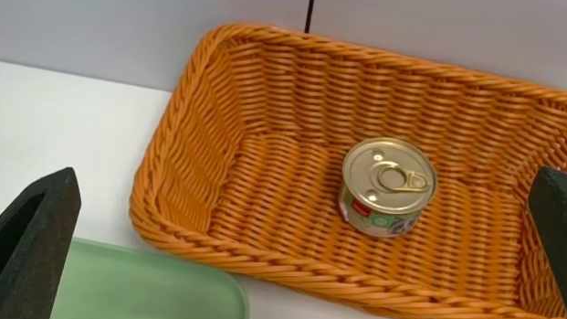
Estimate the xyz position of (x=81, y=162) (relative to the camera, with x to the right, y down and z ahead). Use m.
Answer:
(-0.162, 0.002, 0.466)

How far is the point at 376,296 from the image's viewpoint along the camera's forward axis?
31.9cm

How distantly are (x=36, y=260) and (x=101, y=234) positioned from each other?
13.72 inches

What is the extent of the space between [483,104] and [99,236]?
0.29 metres

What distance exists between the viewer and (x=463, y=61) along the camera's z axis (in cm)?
45.3

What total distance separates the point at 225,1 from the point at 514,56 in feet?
0.70

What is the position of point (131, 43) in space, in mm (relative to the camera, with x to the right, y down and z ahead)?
(-126, -95, 492)

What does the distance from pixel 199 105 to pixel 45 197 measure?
31.8 cm

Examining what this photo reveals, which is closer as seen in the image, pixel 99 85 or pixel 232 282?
pixel 232 282

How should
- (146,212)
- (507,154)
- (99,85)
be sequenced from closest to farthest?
(146,212) → (507,154) → (99,85)

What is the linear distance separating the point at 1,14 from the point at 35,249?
0.47 metres

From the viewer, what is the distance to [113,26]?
0.48 meters

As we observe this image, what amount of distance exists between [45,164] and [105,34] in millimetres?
118

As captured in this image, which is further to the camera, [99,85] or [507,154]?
[99,85]

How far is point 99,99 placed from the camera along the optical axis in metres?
0.51

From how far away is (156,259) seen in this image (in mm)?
407

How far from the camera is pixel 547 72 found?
1.472 ft

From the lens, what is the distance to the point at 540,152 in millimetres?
450

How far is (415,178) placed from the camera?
425 millimetres

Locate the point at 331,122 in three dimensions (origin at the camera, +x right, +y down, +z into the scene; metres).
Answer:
(0.037, -0.028, 0.474)

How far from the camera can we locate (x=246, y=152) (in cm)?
47.2

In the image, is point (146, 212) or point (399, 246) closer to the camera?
point (146, 212)

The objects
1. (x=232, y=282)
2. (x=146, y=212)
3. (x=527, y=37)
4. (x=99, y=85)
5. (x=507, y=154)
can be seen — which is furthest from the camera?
(x=99, y=85)
